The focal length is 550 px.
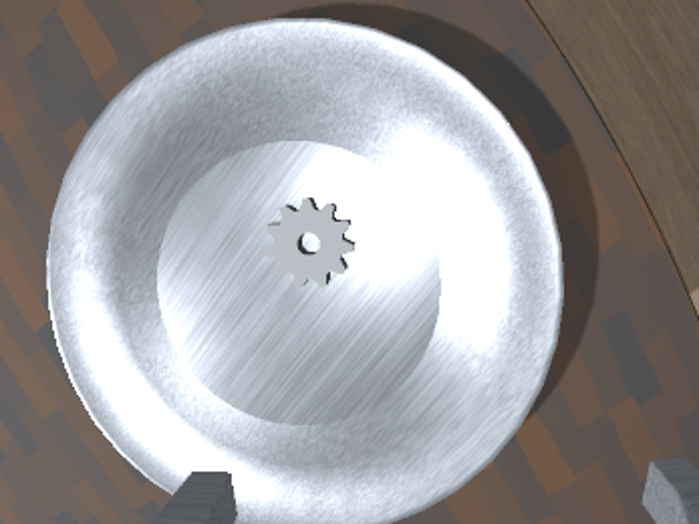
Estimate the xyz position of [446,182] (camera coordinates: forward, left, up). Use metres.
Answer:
(0.210, -0.037, 0.031)

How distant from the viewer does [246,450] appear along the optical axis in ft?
0.76

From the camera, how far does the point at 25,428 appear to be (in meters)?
0.25

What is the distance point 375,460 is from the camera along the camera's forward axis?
0.23 m

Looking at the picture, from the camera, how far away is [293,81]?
0.673 feet

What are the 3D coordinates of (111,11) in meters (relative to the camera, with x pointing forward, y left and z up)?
(0.220, 0.110, 0.117)

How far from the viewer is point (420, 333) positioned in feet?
0.74

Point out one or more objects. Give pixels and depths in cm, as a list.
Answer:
- plate (274, 357): 23.1 cm
- gear (295, 246): 21.2 cm

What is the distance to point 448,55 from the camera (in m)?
0.21

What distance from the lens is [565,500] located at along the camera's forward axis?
0.23m

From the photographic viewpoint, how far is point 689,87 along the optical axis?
0.97m

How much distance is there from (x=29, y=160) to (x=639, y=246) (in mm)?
285
